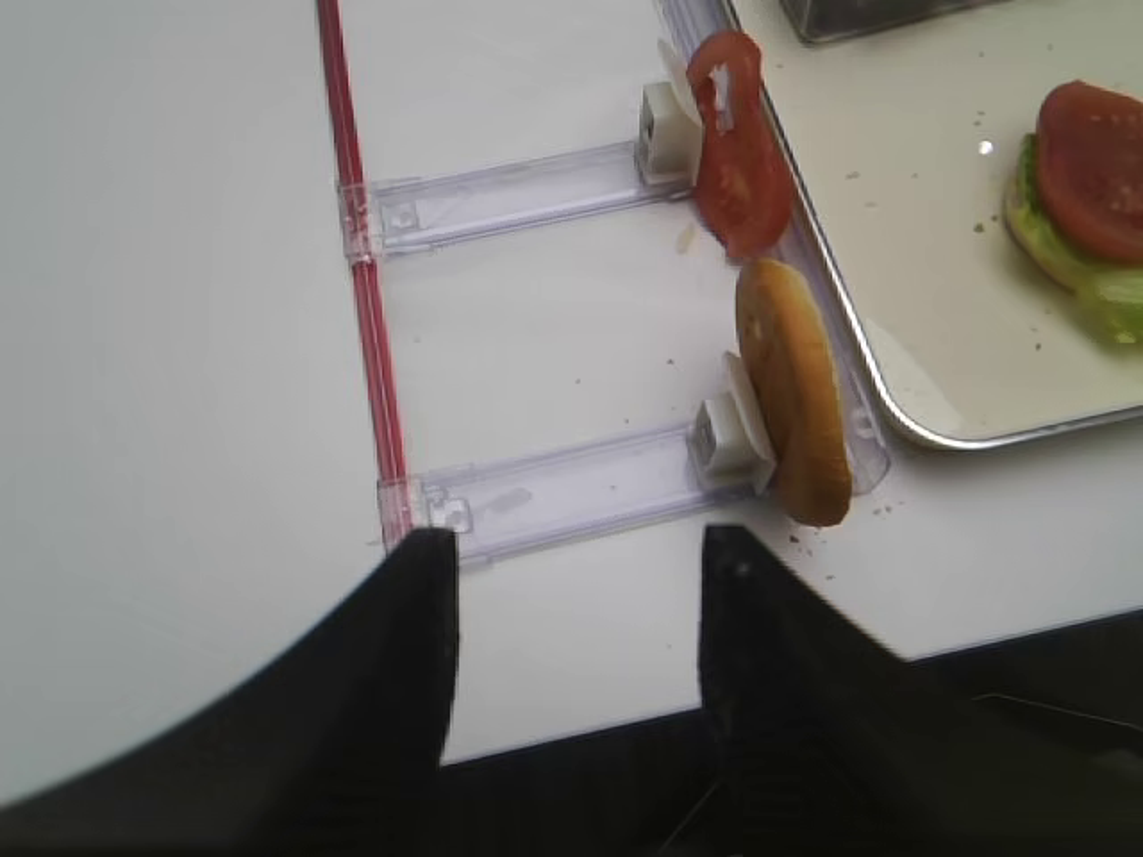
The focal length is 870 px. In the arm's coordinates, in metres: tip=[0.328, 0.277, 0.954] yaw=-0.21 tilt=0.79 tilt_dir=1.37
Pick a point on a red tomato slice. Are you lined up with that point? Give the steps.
Red tomato slice: pixel (1090, 134)
Spot straight below the gripper: (579, 698)
Offset right in the image ≈ 0.203 m
Offset up in the image ≈ 0.206 m
Image right, in the arm's axes = (cos(yaw), sin(yaw)) = (cos(-0.21), sin(-0.21)) = (0.978, -0.208)
Image up, in the arm's axes = (-sin(yaw), cos(yaw)) = (0.208, 0.978)
Move = offset right · image right + offset up · image up = 0.203 · (0.978, -0.208) + 0.206 · (0.208, 0.978) = (0.241, 0.159) m
Goal = tip + move = (0.328, 0.277) + (0.241, 0.159) = (0.569, 0.436) m
Distance to move = √(0.241² + 0.159²) = 0.289 m
Lined up (within 0.02 m)? 0.289 ≥ 0.02, so no
